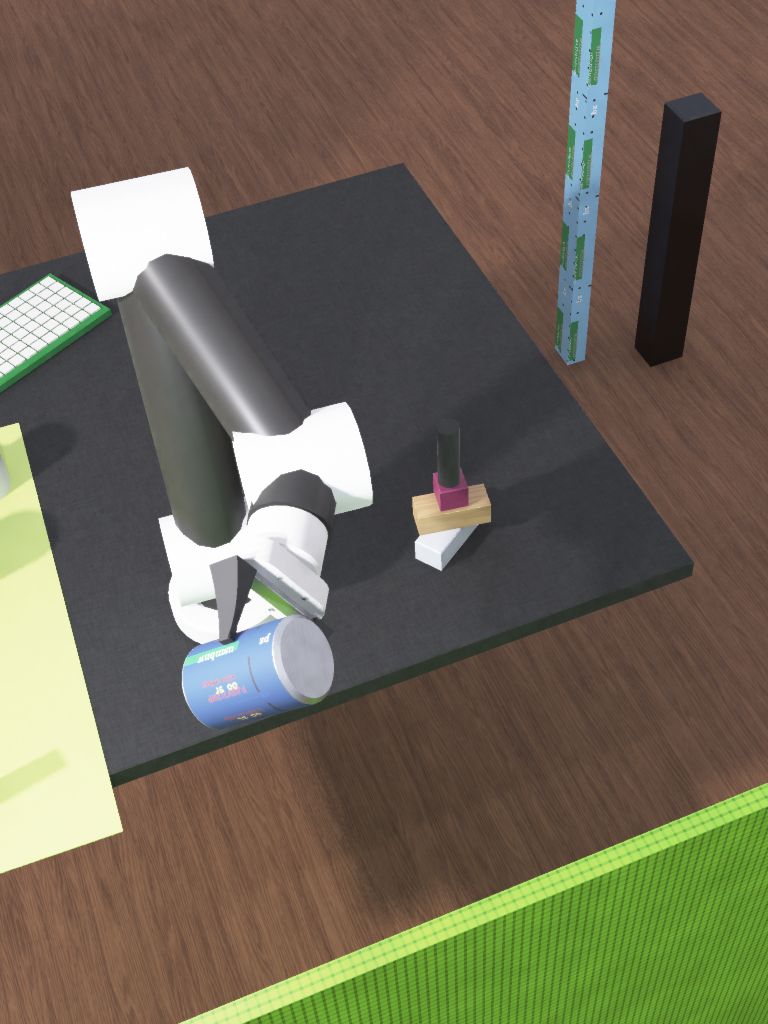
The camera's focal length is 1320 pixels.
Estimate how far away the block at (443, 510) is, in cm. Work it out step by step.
True span ~ 8.7 cm
Endpoints: (414, 516), (489, 502)
Apparent span = sqrt((489 - 414)**2 + (516 - 502)**2) = 76 px
Distance from the camera = focal length * true span / apparent span = 1320 * 8.7 / 76 = 151.1 cm
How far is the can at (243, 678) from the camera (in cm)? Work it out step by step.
True span ~ 12.5 cm
Endpoints: (185, 697), (330, 650)
Apparent span = sqrt((330 - 185)**2 + (697 - 650)**2) = 152 px
Distance from the camera = focal length * true span / apparent span = 1320 * 12.5 / 152 = 108.6 cm
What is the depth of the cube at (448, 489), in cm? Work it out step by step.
True span ~ 3.7 cm
Endpoints: (434, 492), (467, 486)
Apparent span = sqrt((467 - 434)**2 + (492 - 486)**2) = 34 px
Distance from the camera = focal length * true span / apparent span = 1320 * 3.7 / 34 = 143.6 cm
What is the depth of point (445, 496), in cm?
147.5
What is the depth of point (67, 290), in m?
1.859
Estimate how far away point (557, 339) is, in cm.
298.9
